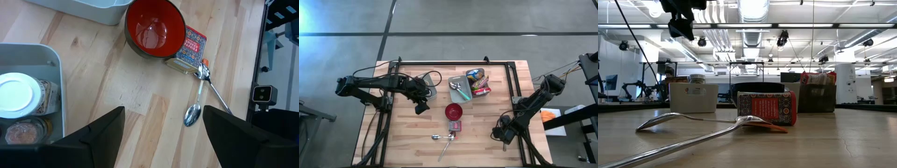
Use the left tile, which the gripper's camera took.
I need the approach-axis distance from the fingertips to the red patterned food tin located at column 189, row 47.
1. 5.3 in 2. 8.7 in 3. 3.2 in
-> 2
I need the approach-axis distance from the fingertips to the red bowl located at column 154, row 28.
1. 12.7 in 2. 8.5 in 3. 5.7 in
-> 2
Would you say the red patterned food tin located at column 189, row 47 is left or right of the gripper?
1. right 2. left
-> 1
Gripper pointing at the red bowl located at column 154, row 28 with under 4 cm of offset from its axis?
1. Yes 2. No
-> 2
